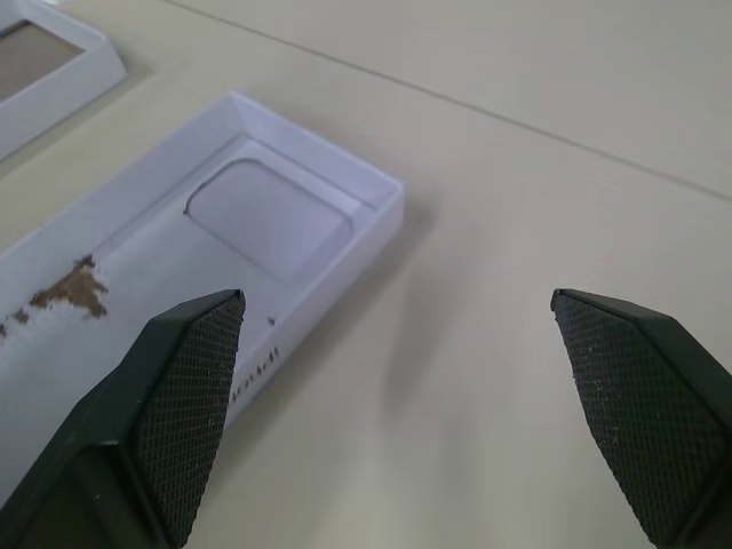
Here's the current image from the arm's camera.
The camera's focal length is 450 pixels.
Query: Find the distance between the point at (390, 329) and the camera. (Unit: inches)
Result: roughly 7.0 in
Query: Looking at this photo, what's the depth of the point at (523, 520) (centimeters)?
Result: roughly 13.6 cm
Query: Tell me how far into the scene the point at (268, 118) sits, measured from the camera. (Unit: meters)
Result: roughly 0.214 m
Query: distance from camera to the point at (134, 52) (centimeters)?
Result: roughly 28.5 cm
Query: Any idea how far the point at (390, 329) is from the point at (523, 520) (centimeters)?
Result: roughly 7.7 cm
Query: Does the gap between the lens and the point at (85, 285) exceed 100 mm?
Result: yes
